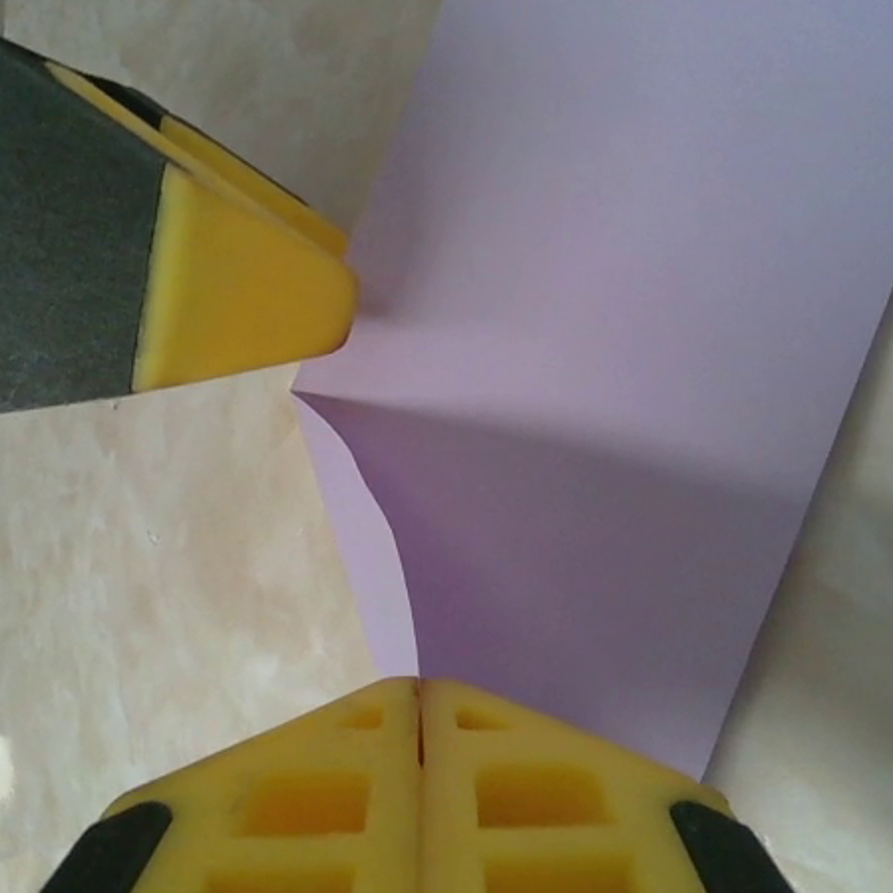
Please state the horizontal and vertical adjustment that aligns the gripper's axis with the paper at (635, 233). Use mm.
Answer:
40 right / 42 up
Estimate how far from the lens the paper at (635, 233) is. Use mm.
Answer:
142
